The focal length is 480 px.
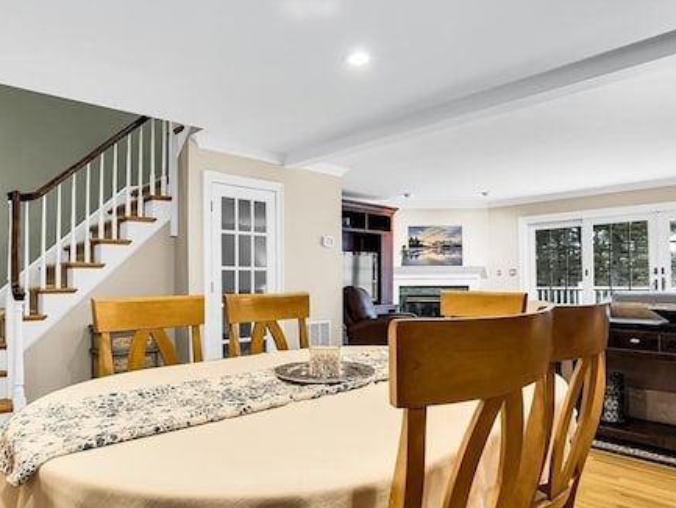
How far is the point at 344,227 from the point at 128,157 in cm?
320

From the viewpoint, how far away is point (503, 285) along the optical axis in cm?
831

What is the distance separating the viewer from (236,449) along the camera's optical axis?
0.89m

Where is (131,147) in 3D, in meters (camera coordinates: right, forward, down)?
(-2.13, 4.74, -1.09)

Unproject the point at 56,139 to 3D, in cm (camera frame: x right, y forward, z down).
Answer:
(-288, 464, -117)

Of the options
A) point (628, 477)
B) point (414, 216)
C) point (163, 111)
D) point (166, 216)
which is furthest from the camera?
point (414, 216)

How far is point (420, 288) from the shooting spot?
8136 mm

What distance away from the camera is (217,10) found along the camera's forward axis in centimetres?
217

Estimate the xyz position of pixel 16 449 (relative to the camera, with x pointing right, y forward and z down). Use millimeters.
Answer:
(-610, 832, 370)

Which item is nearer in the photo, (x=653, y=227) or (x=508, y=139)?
(x=508, y=139)

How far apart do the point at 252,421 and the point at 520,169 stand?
5.53 meters

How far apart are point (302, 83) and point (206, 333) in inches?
88.8

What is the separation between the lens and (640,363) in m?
3.37

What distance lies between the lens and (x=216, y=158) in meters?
4.22

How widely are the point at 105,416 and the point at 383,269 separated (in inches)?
248

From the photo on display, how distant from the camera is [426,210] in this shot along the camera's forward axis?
8524 mm

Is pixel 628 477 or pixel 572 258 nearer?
pixel 628 477

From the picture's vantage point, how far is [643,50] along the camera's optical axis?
275 centimetres

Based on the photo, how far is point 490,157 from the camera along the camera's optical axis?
528 cm

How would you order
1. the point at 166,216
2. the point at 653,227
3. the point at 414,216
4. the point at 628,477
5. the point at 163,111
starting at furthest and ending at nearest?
the point at 414,216 > the point at 653,227 > the point at 166,216 > the point at 163,111 > the point at 628,477

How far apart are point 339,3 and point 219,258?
8.45 ft

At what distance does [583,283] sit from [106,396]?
302 inches

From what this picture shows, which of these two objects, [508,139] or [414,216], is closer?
[508,139]
